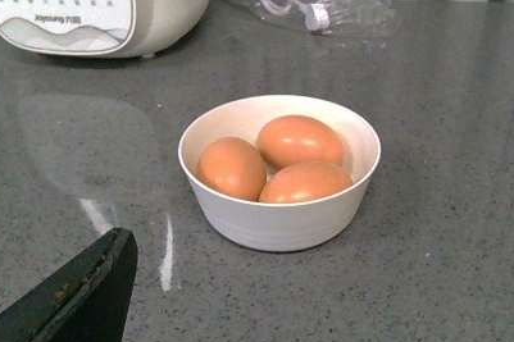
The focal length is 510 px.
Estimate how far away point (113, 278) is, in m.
0.088
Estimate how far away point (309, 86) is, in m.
0.478
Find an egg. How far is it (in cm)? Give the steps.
Position in the image: (230, 165)
Endpoints: (203, 153), (266, 181)
Apparent span = √((266 - 203)² + (181 - 153)²) = 69 px
Physical span ≈ 4.2 cm
Distance = focal length · physical span / apparent span = 510 · 4.2 / 69 = 31.0 cm
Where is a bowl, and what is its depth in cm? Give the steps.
Position in the image: (289, 227)
Endpoints: (186, 173), (372, 173)
Apparent span = 372 - 186 = 186 px
Physical span ≈ 10.8 cm
Distance = focal length · physical span / apparent span = 510 · 10.8 / 186 = 29.6 cm
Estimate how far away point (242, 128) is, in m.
0.344
